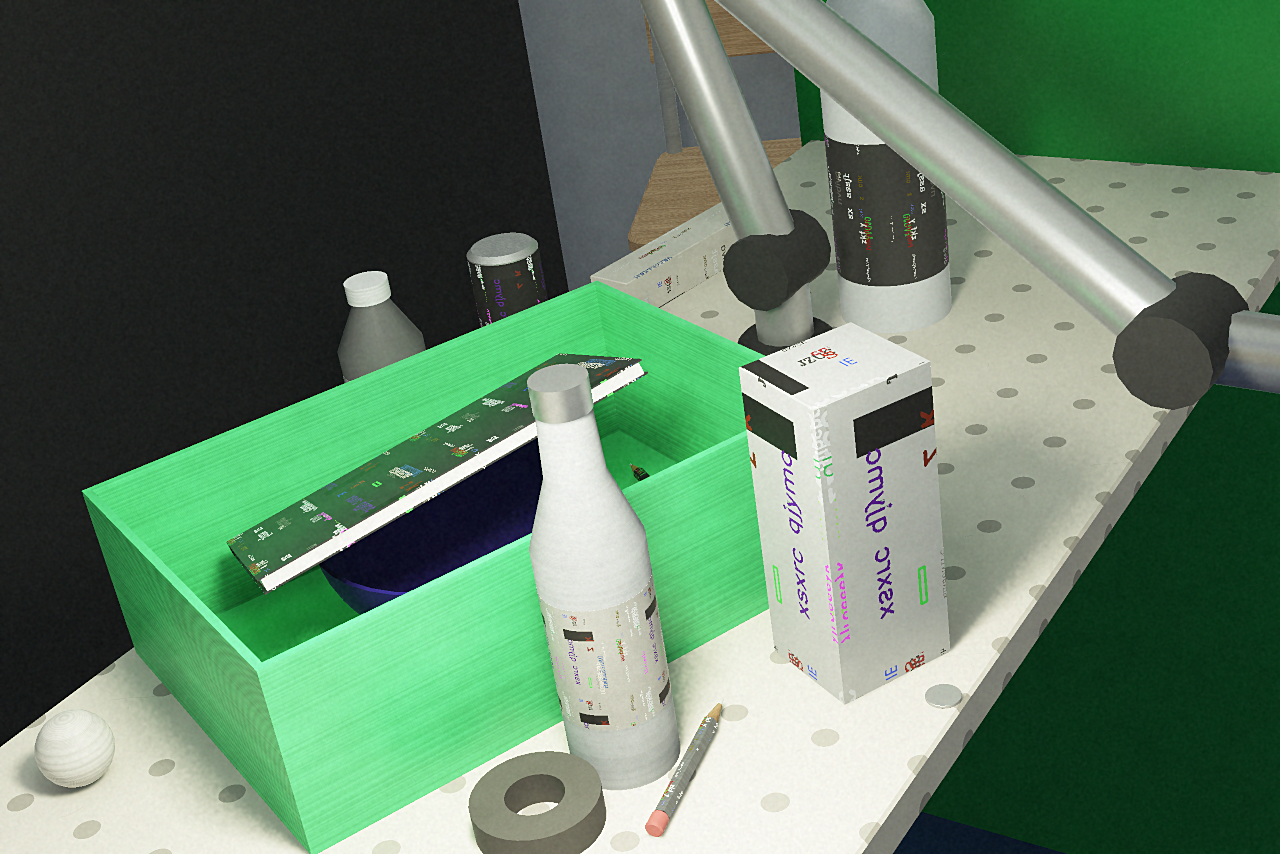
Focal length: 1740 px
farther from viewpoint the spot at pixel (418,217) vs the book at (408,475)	The spot at pixel (418,217)
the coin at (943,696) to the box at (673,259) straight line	0.602 metres
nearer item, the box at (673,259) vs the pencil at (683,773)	The pencil
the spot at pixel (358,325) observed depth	1.181 metres
